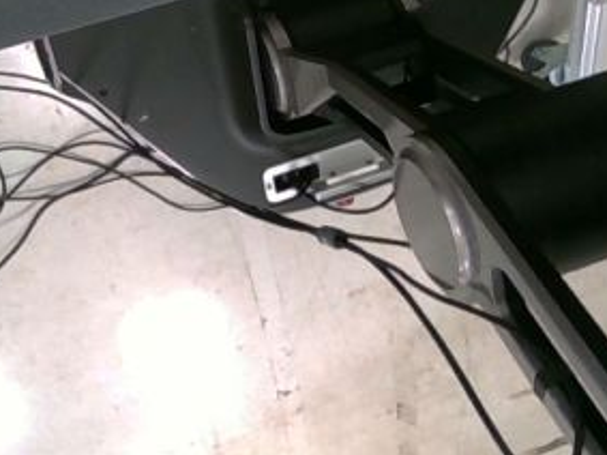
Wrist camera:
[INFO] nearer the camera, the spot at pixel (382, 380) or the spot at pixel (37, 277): the spot at pixel (37, 277)
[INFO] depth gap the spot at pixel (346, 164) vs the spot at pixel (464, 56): 0.27 m
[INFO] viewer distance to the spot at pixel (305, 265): 1.60 m
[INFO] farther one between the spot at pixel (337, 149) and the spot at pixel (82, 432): the spot at pixel (82, 432)
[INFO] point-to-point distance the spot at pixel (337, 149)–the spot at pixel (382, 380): 1.01 m
